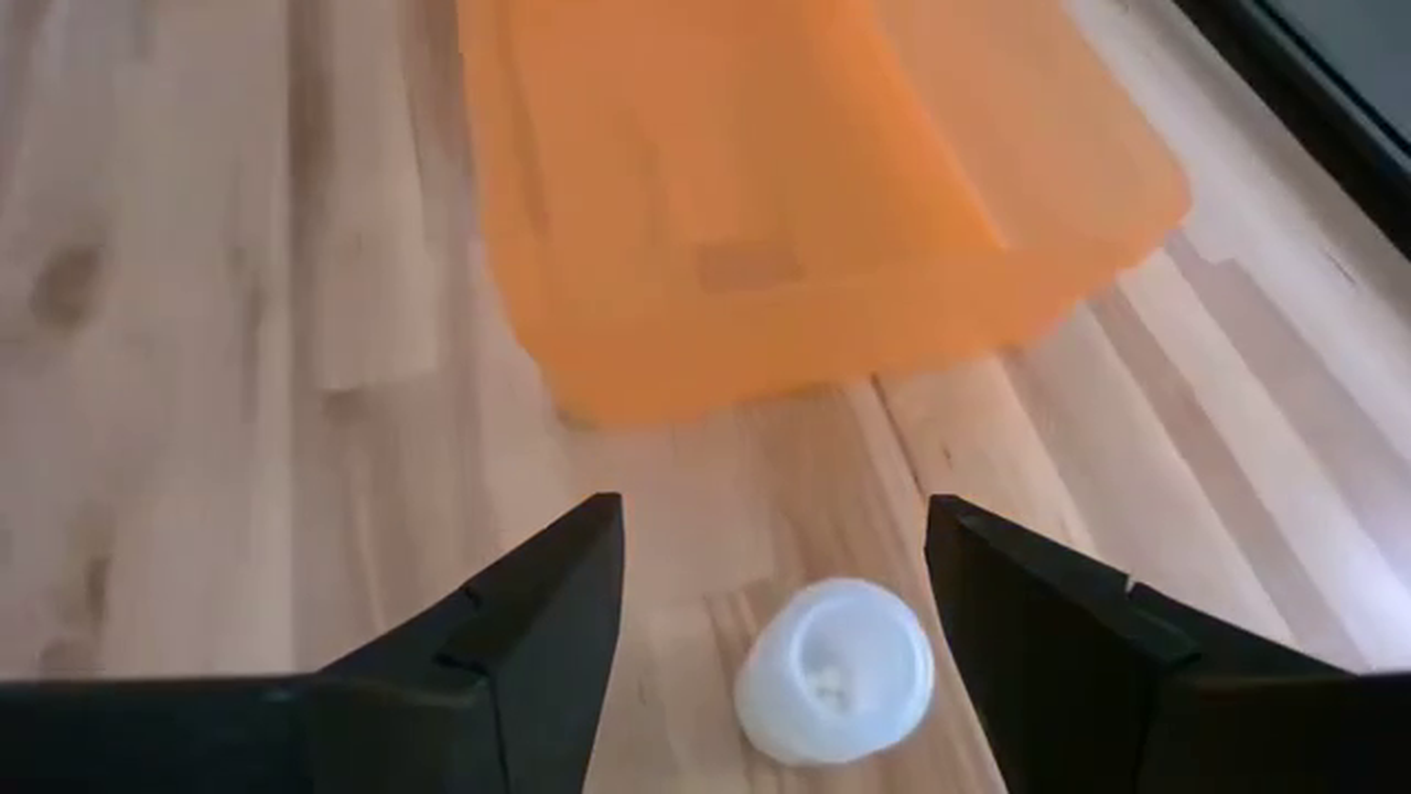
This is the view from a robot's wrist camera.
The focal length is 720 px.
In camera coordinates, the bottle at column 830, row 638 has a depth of 18.1 cm.
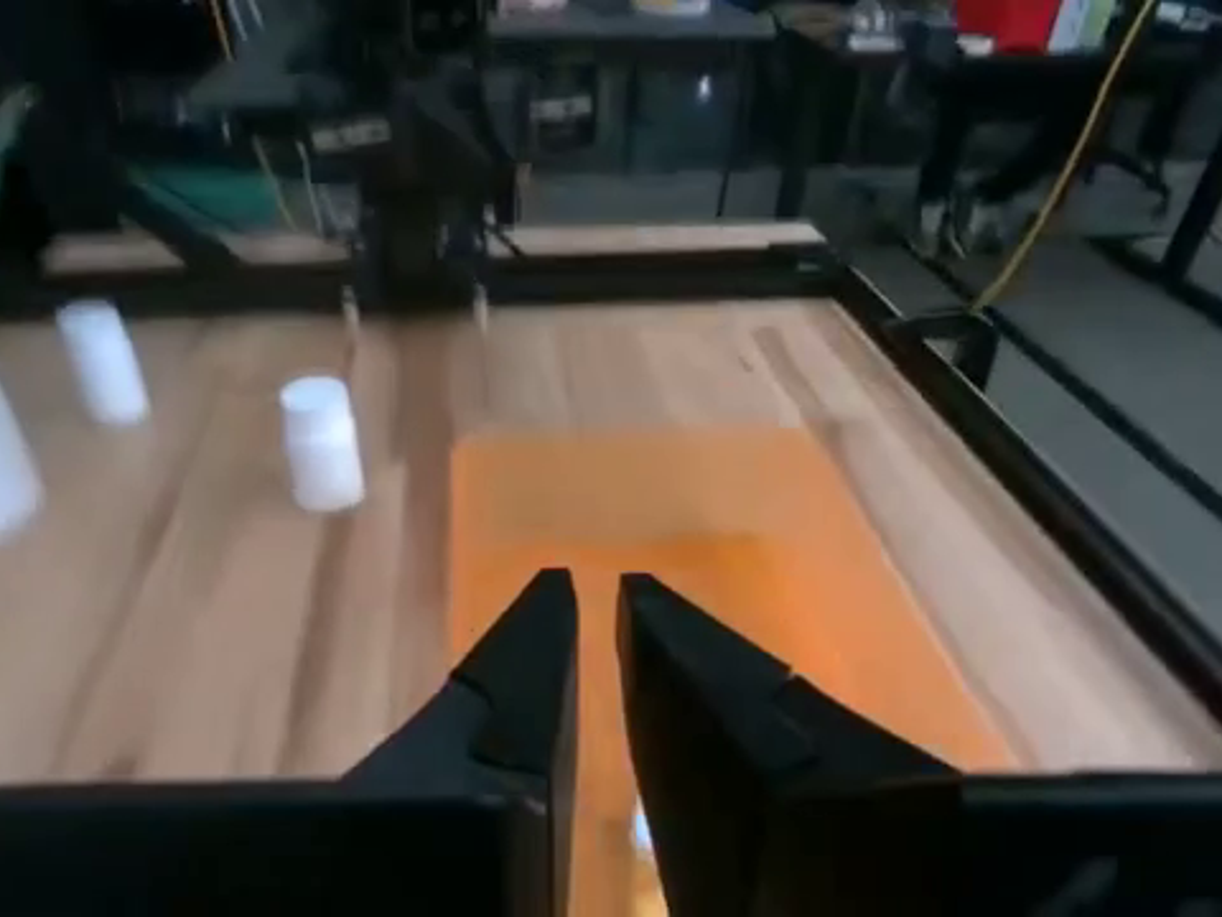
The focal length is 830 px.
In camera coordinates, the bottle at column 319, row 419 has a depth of 45.3 cm.
